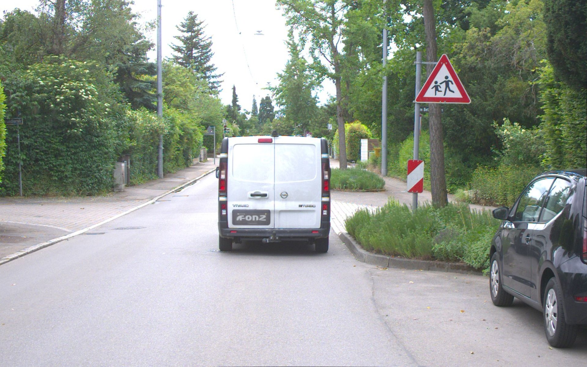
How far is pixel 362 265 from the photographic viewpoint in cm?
1545

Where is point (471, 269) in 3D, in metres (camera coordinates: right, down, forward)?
(2.44, 1.21, 14.18)

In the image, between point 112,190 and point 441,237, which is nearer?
point 441,237

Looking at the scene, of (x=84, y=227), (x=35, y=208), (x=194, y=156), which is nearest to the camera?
(x=84, y=227)

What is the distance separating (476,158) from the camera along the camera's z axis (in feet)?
134

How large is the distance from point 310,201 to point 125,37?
72.4 ft

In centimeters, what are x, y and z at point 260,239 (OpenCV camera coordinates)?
(-48, 92, 1627)

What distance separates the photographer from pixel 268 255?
16.9 meters

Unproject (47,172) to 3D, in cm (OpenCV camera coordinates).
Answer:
(-803, -23, 3449)

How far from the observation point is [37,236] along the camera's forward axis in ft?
69.2

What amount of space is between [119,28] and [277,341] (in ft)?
98.7

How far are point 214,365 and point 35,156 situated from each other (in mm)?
27256

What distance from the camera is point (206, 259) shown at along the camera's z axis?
1617cm

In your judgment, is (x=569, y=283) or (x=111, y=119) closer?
(x=569, y=283)

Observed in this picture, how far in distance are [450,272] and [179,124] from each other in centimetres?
4107

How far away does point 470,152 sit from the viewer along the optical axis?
40.9 m

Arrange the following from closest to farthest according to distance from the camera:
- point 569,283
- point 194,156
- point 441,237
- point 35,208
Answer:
point 569,283
point 441,237
point 35,208
point 194,156

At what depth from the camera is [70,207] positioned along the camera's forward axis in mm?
30939

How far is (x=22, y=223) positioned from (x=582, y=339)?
732 inches

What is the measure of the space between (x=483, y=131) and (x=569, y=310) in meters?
31.3

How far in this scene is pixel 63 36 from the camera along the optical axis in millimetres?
36098

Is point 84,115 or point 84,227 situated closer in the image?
point 84,227

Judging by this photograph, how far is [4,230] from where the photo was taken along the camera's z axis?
73.2ft
